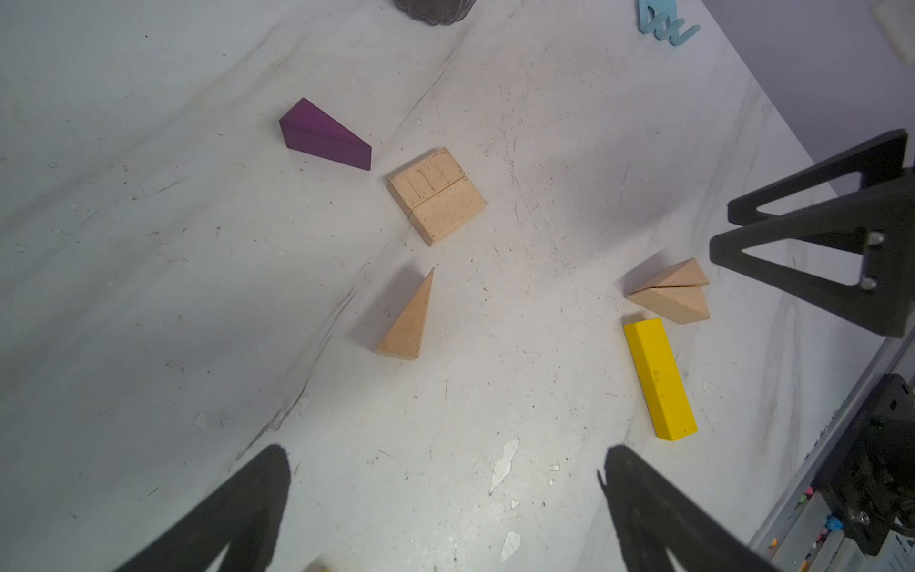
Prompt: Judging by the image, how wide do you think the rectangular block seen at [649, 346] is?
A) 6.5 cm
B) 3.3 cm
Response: B) 3.3 cm

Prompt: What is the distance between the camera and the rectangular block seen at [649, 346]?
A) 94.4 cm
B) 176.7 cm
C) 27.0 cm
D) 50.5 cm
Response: C) 27.0 cm

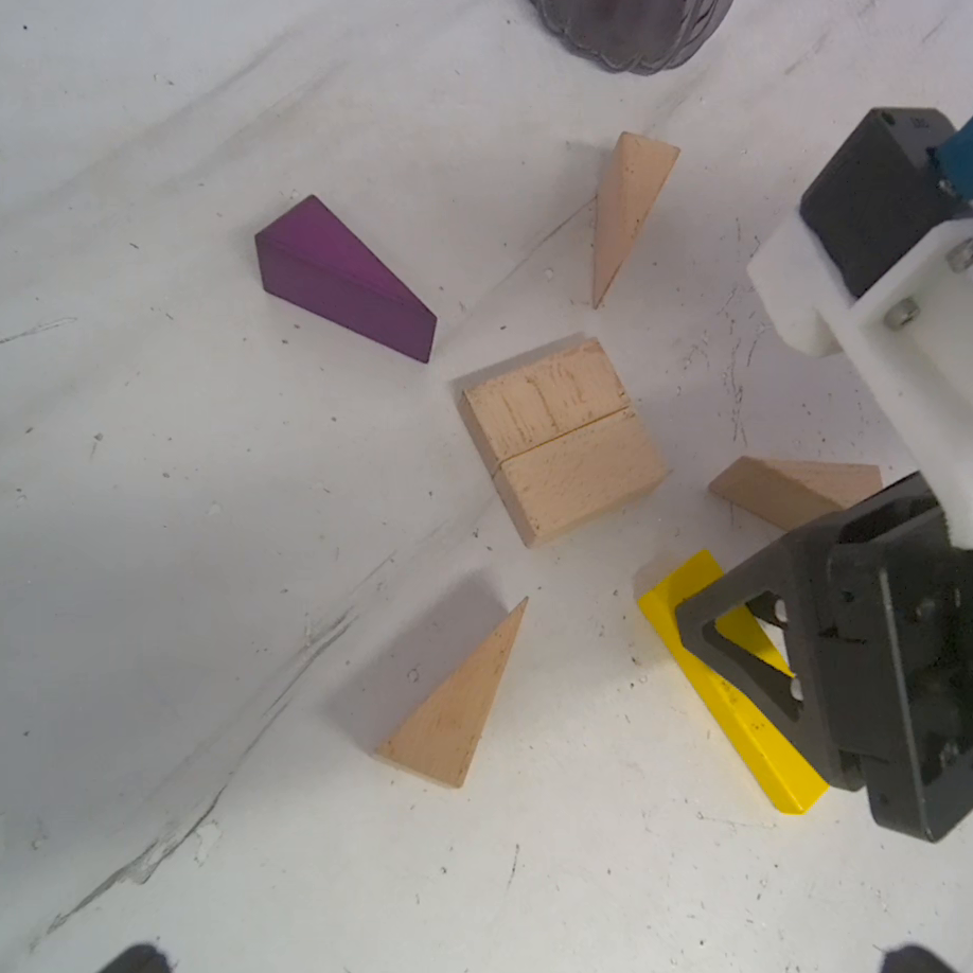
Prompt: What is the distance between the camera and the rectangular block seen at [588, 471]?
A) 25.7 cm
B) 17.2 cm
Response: A) 25.7 cm

